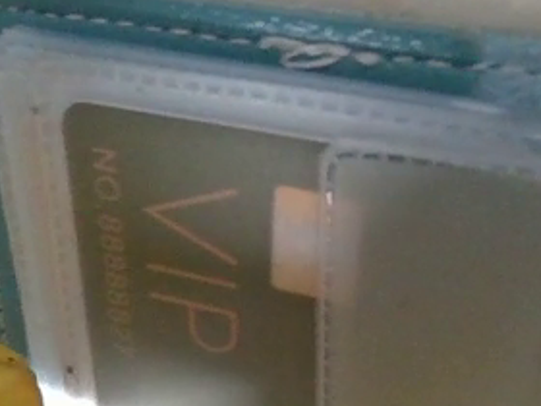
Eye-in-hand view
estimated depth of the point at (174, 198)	0.080 metres
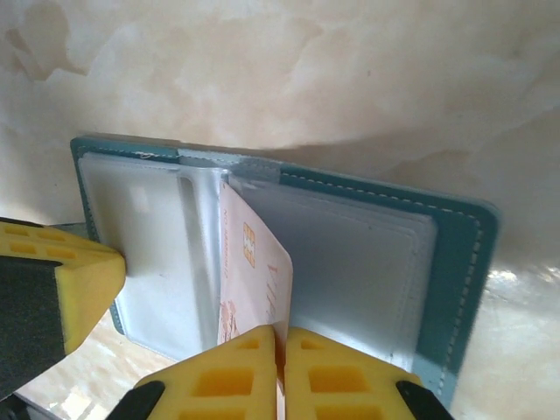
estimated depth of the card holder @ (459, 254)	0.095 metres
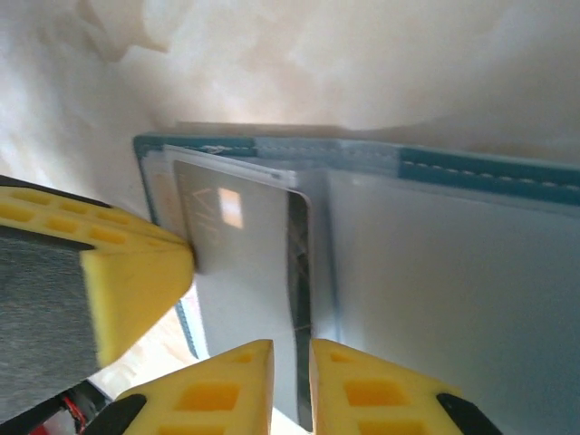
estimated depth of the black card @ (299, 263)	0.094 metres
